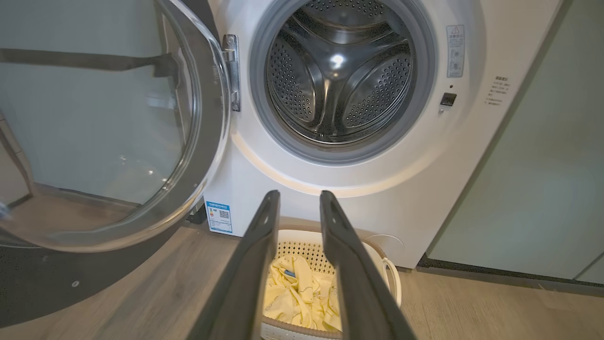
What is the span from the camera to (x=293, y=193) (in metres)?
0.56

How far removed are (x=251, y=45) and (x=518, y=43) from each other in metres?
0.43

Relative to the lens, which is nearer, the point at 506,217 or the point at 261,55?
the point at 261,55

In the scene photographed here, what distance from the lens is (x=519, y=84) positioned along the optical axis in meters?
0.36

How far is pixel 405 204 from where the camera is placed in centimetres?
52.5

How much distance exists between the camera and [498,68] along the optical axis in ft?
1.17

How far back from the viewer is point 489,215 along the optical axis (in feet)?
1.66

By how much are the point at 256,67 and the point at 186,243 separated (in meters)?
0.56

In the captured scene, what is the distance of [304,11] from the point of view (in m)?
0.39

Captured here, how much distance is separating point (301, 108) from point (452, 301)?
63.4cm

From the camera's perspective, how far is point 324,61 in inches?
17.34

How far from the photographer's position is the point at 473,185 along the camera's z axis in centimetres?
47.6

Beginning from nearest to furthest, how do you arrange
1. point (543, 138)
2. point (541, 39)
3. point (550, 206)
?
point (541, 39)
point (543, 138)
point (550, 206)

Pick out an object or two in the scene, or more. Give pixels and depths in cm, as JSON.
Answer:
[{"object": "basket", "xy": [302, 250], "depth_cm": 59.1}]

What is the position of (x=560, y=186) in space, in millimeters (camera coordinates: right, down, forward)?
(531, 43, 447)

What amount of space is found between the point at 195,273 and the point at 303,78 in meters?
0.56

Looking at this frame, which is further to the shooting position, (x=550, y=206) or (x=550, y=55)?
(x=550, y=206)

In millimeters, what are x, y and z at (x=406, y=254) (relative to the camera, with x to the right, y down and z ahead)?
(278, 238, 612)
